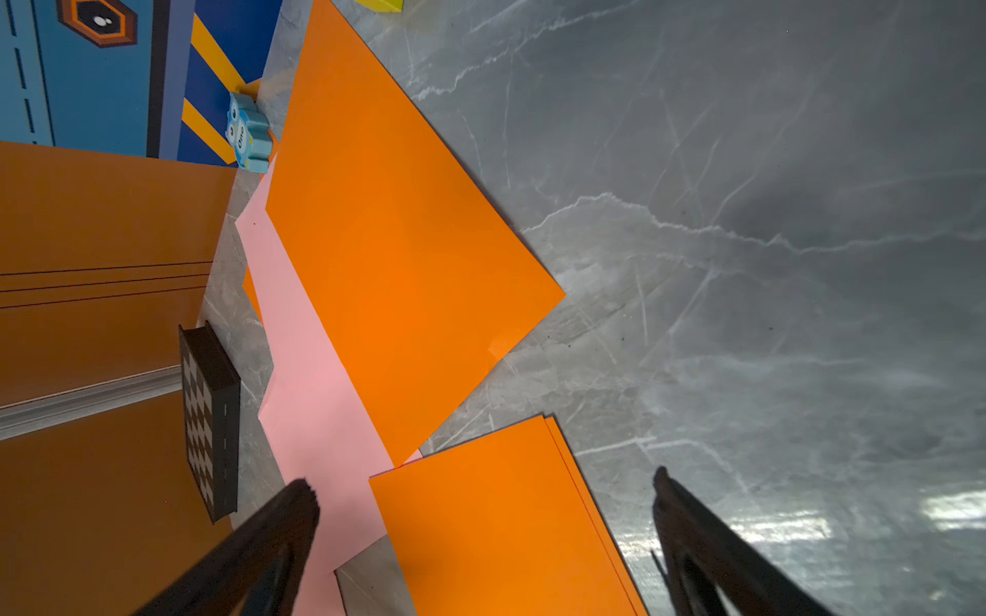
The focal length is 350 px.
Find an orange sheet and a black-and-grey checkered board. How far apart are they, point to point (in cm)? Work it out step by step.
Orange sheet: pixel (429, 289), depth ≈ 23.4 cm
Black-and-grey checkered board: pixel (210, 379), depth ≈ 51.5 cm
Offset in the image plane ≈ 38.7 cm
Depth offset = 51.5 - 23.4 = 28.1 cm
Total distance = √(offset in the image plane² + depth offset²) = √(38.7² + 28.1²) = 47.8 cm
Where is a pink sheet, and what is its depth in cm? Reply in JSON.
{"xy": [326, 445], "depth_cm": 36.8}
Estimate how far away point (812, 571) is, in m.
0.126
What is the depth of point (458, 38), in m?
0.191
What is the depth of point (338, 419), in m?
0.343
